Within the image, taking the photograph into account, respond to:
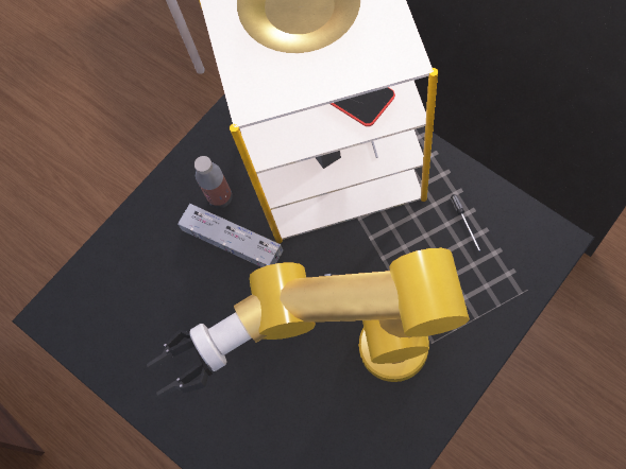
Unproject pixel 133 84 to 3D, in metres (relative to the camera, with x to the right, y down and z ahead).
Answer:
(-0.590, -0.496, 2.676)

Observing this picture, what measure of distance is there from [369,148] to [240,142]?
0.33 meters

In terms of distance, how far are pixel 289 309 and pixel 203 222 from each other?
1.061 ft

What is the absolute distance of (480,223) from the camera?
58.69 inches

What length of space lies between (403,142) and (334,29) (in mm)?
322

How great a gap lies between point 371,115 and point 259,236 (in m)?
0.36

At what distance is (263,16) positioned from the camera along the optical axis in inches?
45.41

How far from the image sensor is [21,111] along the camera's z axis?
105.46 inches

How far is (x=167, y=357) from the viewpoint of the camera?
1338 millimetres

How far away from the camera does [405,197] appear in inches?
59.68

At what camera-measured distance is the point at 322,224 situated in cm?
151.3

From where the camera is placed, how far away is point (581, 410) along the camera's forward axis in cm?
216.8

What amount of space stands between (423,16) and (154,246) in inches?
33.62

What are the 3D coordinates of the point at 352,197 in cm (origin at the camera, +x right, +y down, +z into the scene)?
(7.5, -7.0, 152.7)

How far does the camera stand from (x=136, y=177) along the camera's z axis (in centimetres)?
255.3

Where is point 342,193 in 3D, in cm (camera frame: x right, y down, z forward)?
(5.7, -7.8, 153.2)

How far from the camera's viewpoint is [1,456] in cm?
228.6
